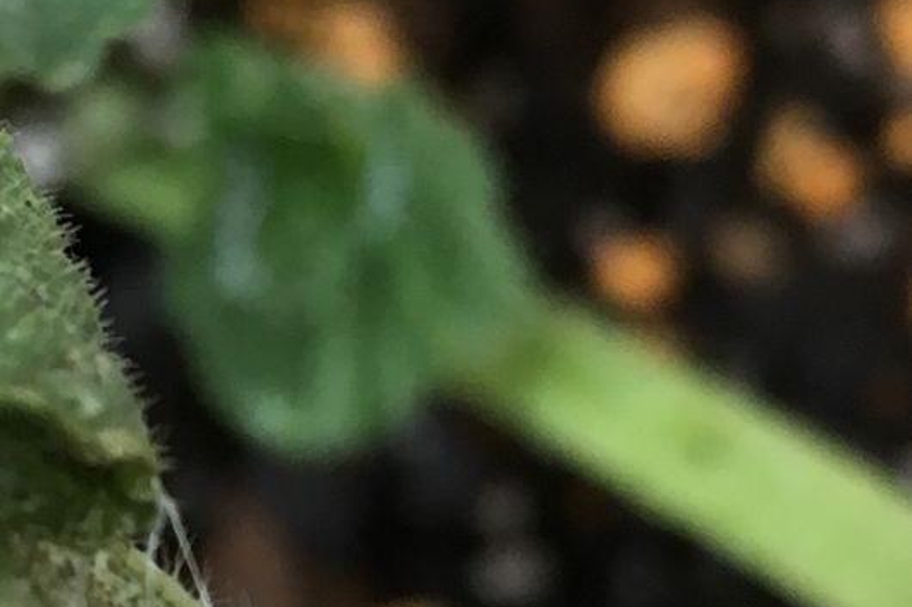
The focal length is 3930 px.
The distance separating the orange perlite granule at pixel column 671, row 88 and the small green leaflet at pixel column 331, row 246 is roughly 28 millimeters.
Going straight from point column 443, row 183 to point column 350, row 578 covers 25 millimeters.
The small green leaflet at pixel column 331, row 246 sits 180 millimeters from the camera.
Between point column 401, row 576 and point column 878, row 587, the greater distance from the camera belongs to point column 401, row 576.
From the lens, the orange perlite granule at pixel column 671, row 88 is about 199 millimeters away.
